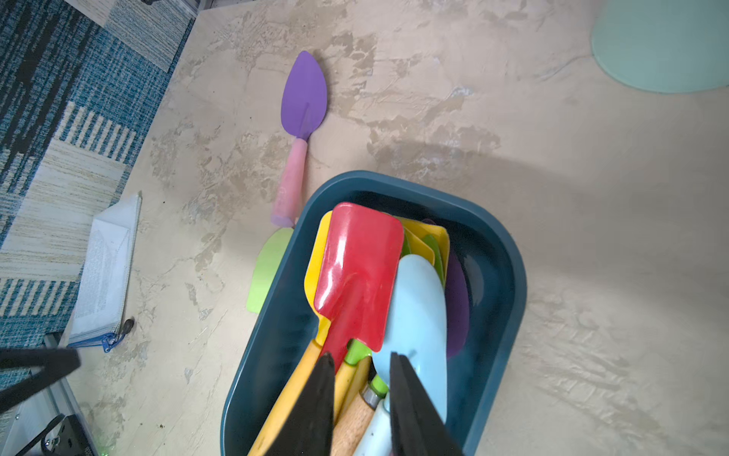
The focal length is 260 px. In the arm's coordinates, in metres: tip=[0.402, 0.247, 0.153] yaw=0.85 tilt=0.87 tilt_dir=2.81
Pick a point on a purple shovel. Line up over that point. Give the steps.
Purple shovel: pixel (303, 90)
Going straight down, the gripper lands at: (409, 350)
Gap right in the picture ≈ -0.132 m
Gap up in the picture ≈ 0.275 m
Picture right, in the arm's axes = (cos(yaw), sin(yaw)) = (cos(0.85), sin(0.85)) = (0.660, 0.751)
Picture up, in the arm's axes = (-sin(yaw), cos(yaw)) = (-0.751, 0.660)
Move = gap right * picture right + gap up * picture up = -0.132 * (0.660, 0.751) + 0.275 * (-0.751, 0.660) = (-0.294, 0.082) m
Goal = tip + move = (0.402, 0.247) + (-0.294, 0.082) = (0.108, 0.329) m
Distance to move = sqrt((-0.294)^2 + 0.082^2) = 0.305 m
Lined up before the move (within 0.02 m)? 0.305 >= 0.02, so no
